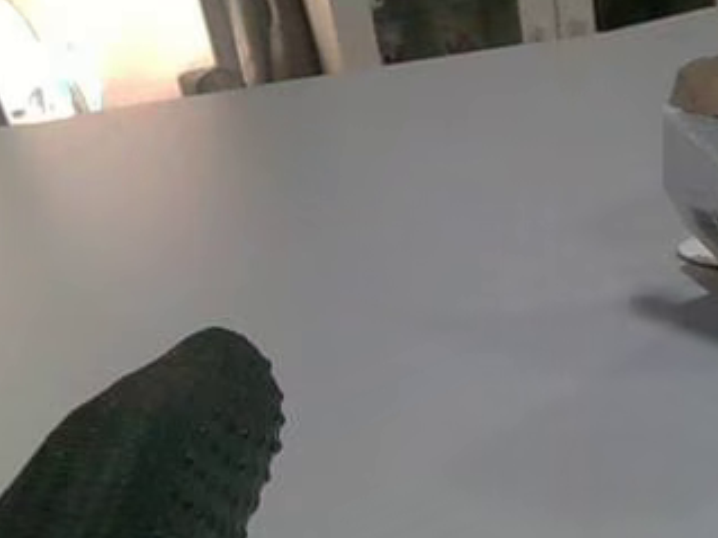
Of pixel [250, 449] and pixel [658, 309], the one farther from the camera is pixel [658, 309].
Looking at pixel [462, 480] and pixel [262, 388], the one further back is pixel [462, 480].
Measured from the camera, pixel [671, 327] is 28.7 centimeters away.
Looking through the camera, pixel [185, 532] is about 7.7 centimeters away.
